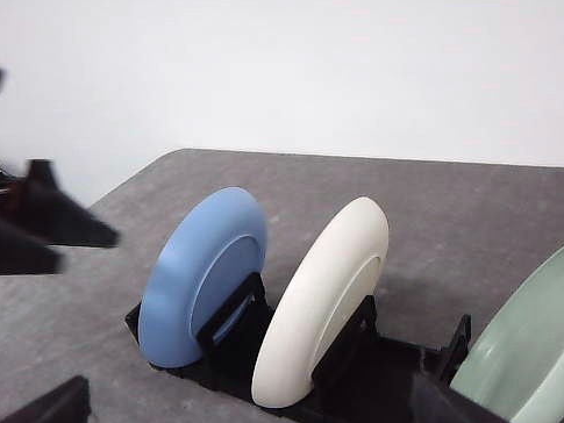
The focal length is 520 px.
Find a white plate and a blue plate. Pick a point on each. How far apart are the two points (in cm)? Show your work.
White plate: at (338, 272), depth ≈ 37.8 cm
Blue plate: at (214, 249), depth ≈ 47.7 cm
Gap across the image ≈ 9.8 cm
Depth gap = 47.7 - 37.8 = 9.9 cm
Total distance = sqrt(gap across the image^2 + depth gap^2) = sqrt(9.8^2 + 9.9^2) = 13.9 cm
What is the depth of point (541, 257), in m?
0.57
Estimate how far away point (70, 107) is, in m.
1.31
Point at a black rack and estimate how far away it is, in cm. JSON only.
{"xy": [357, 403], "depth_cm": 47.7}
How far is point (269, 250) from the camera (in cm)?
73.3
